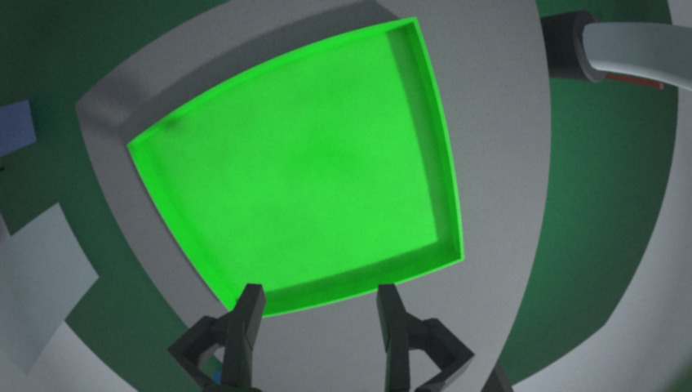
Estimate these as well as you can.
How far from the camera would you say point (408, 257) is? In mm, please. approx. 256 millimetres
Say the depth of point (605, 149). In mm, please. approx. 1102 millimetres
I want to know how far the tray seen at (312, 172) is from the camera. In mm, please. approx. 212 millimetres
Who's farther from the camera here, point (117, 178) or point (69, 264)? point (69, 264)
If I'm looking through this camera, how far away is point (296, 300)? In mm, please. approx. 265 millimetres
Give an estimate of the distance between the tray seen at (312, 172) and point (605, 149). In mm, please. approx. 2147 millimetres
Point (141, 247) and point (210, 64): which one is nearer to the camera? point (210, 64)
